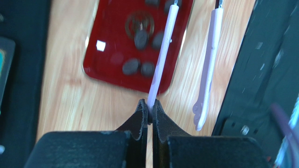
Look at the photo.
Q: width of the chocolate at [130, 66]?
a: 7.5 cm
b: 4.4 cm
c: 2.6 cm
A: c
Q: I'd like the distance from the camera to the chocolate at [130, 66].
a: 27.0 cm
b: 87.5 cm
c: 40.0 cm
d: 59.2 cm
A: a
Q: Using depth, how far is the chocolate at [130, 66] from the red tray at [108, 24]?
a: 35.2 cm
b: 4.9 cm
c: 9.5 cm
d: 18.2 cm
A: c
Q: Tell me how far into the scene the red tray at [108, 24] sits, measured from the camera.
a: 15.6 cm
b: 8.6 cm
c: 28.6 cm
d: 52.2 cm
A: c
